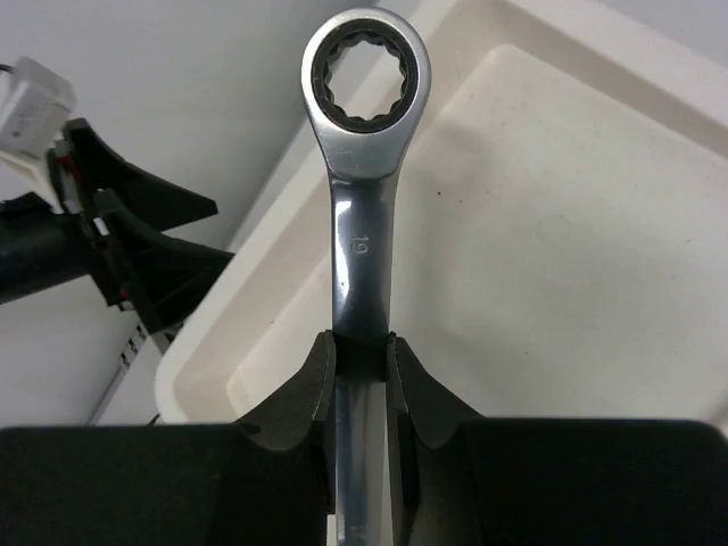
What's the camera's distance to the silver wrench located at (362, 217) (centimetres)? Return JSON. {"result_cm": 11.9}
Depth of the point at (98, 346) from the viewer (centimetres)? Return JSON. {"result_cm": 75.6}
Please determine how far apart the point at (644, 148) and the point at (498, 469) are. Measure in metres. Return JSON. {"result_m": 0.175}
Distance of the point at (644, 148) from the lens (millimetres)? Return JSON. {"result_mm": 167}
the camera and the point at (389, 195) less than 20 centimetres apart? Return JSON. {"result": true}
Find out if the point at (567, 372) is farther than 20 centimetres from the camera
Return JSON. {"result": false}
